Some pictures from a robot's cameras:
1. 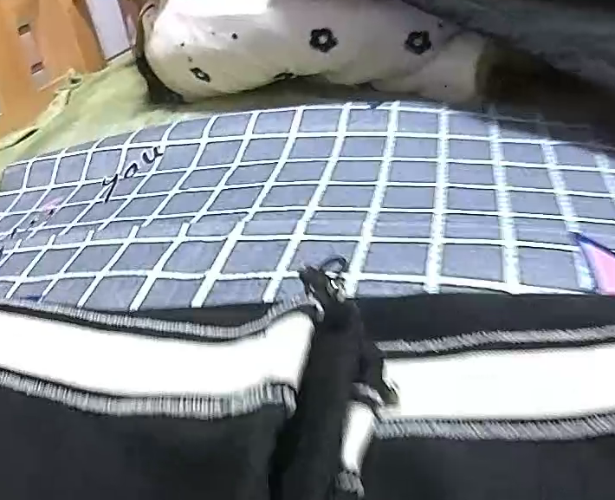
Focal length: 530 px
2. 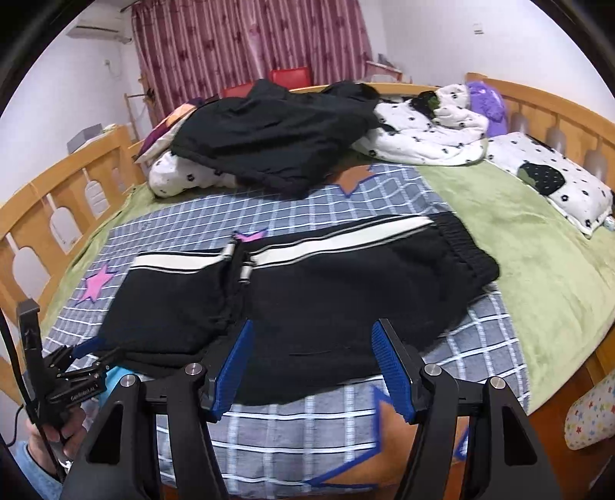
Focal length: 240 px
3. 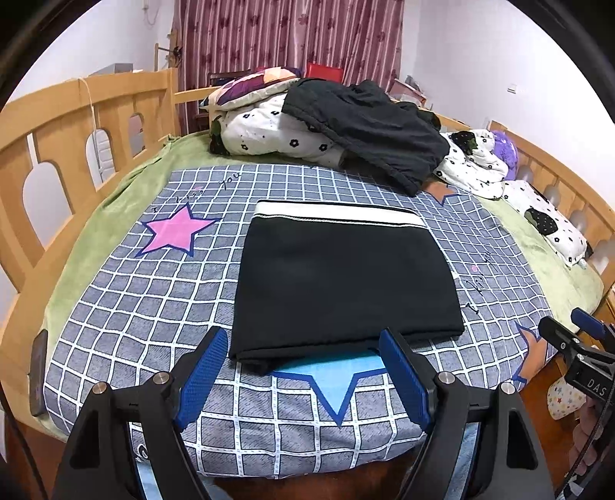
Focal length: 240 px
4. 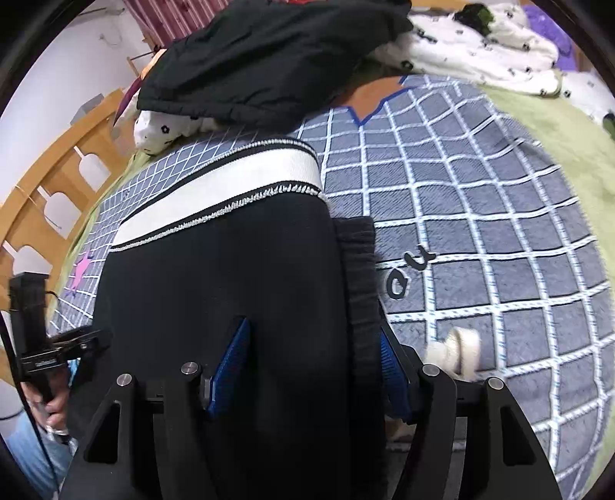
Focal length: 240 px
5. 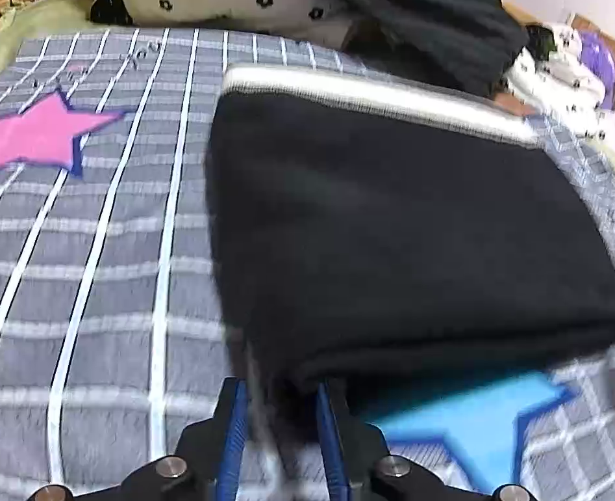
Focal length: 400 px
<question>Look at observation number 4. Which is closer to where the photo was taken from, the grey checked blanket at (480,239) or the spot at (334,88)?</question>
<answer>the grey checked blanket at (480,239)</answer>
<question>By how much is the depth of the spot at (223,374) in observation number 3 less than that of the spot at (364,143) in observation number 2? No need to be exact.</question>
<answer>44 centimeters</answer>
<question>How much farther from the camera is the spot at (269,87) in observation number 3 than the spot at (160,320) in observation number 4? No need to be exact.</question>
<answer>47 centimeters</answer>
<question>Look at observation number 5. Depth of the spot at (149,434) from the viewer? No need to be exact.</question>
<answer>13 centimeters</answer>
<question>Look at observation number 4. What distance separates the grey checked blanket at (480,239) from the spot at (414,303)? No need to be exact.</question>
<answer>7 centimeters</answer>
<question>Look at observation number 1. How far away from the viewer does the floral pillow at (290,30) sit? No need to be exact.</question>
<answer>51 centimeters</answer>
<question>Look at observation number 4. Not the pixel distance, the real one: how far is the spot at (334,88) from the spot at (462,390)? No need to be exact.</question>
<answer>40 centimeters</answer>
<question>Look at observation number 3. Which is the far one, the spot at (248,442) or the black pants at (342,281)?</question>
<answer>the black pants at (342,281)</answer>
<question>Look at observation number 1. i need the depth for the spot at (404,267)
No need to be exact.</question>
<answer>29 centimeters</answer>
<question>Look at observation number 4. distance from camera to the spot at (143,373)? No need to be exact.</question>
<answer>13 centimeters</answer>
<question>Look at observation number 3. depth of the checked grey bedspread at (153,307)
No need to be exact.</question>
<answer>28 centimeters</answer>
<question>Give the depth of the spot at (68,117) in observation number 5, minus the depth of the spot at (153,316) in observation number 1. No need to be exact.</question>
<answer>7 centimeters</answer>
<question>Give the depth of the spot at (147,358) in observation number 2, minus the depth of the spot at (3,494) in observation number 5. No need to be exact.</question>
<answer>14 centimeters</answer>
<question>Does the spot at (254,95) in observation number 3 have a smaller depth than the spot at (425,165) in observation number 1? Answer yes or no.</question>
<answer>no</answer>
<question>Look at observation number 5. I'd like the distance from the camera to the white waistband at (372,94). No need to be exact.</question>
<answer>31 centimeters</answer>
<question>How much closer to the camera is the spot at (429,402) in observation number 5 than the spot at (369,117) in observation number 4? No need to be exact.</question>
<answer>10 centimeters</answer>
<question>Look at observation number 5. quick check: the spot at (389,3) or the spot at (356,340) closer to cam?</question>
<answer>the spot at (356,340)</answer>
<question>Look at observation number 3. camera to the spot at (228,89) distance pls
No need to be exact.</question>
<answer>59 centimeters</answer>
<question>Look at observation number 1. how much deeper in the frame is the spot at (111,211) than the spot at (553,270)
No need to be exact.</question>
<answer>16 centimeters</answer>
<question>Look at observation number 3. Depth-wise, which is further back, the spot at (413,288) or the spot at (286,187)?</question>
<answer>the spot at (286,187)</answer>
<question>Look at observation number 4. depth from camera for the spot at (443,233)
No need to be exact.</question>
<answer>15 centimeters</answer>
